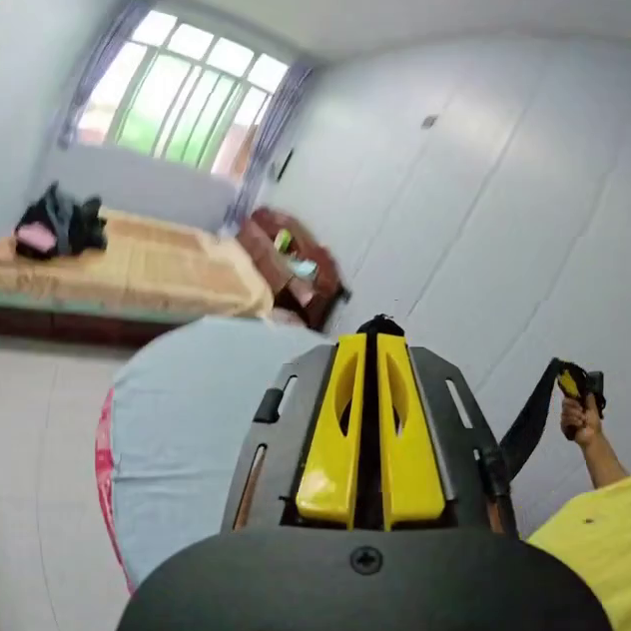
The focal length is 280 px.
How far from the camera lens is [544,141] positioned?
1.10 m

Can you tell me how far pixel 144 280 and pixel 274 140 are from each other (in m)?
3.17

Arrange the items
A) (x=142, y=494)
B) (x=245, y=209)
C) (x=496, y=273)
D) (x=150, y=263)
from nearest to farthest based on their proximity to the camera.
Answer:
(x=142, y=494)
(x=496, y=273)
(x=150, y=263)
(x=245, y=209)

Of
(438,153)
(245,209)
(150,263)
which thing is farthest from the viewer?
(245,209)

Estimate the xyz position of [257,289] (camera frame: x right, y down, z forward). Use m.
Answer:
(-0.543, -0.246, 2.612)

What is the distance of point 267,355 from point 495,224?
4.721ft

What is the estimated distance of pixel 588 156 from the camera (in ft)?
2.92

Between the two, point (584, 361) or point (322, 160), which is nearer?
point (584, 361)

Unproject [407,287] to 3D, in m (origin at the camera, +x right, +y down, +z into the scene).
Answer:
(0.599, -0.194, 1.778)

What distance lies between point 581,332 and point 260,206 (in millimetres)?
4064

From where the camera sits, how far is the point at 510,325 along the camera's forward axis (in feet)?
3.93

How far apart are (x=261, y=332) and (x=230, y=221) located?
3182mm

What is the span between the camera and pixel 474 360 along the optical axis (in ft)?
4.35

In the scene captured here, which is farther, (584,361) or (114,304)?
(114,304)

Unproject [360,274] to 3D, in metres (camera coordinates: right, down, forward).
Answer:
(0.346, -0.325, 2.168)

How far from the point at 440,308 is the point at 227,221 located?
3622 mm

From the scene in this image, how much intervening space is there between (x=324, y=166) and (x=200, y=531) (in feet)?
10.46

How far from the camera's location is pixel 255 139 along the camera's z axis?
12.928ft

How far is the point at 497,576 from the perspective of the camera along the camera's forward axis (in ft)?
0.10

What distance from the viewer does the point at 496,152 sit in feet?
4.45

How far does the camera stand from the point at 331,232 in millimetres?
2571

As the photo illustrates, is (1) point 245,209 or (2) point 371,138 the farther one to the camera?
(1) point 245,209

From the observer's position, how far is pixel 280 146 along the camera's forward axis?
3957mm
